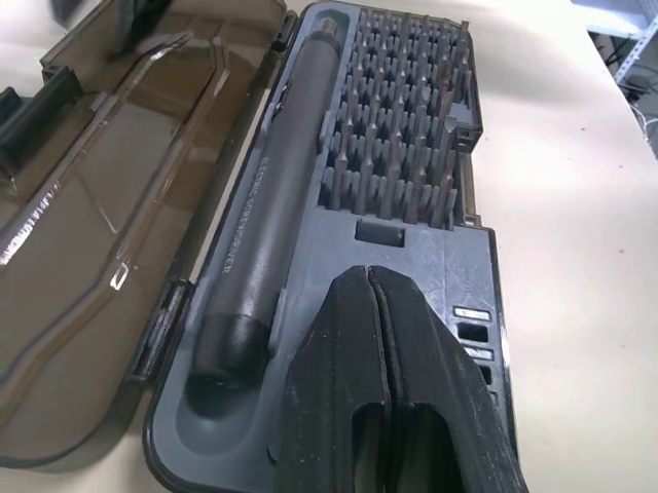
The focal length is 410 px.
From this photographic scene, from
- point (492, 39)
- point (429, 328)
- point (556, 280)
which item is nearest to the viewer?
point (429, 328)

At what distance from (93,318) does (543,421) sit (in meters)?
0.12

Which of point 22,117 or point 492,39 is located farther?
point 492,39

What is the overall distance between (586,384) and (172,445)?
0.11 metres

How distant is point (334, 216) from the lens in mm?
119

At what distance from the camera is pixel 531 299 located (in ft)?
0.41

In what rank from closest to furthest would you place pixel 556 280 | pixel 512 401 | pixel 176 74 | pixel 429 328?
pixel 429 328 < pixel 512 401 < pixel 556 280 < pixel 176 74

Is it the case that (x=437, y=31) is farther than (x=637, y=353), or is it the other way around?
(x=437, y=31)

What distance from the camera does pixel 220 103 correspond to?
0.16m

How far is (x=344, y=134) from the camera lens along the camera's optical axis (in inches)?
5.32

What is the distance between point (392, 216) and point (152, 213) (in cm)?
7.3

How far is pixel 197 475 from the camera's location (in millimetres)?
85

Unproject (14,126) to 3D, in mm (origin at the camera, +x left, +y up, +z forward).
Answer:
(102, 40, 131)

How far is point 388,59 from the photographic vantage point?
0.546 ft

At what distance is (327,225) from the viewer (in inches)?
4.60

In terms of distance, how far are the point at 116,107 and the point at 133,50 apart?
0.125 ft

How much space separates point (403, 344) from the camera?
2.52 inches

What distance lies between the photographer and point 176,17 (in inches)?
7.42

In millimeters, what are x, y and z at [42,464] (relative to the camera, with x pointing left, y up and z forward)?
(61, -46, 87)

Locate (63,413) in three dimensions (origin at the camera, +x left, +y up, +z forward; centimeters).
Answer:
(6.0, -3.7, 9.2)

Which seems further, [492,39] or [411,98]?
[492,39]

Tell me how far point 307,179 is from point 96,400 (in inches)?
3.17

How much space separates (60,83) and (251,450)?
14.4 cm
